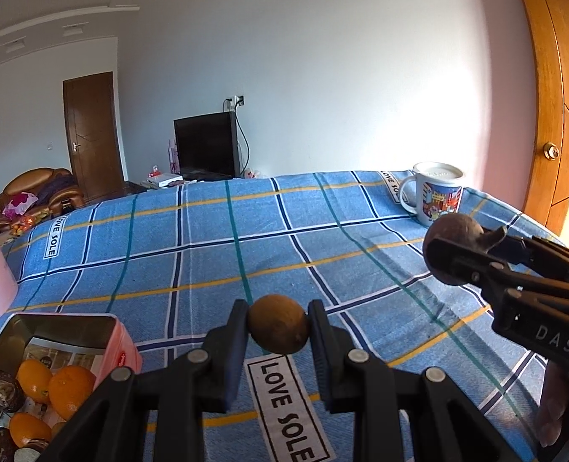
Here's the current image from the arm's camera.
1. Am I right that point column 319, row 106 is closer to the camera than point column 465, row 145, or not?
No
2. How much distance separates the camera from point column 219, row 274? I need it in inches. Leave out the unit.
11.1
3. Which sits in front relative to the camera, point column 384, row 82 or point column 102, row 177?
point column 384, row 82
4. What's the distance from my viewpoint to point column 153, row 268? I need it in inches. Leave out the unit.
11.4
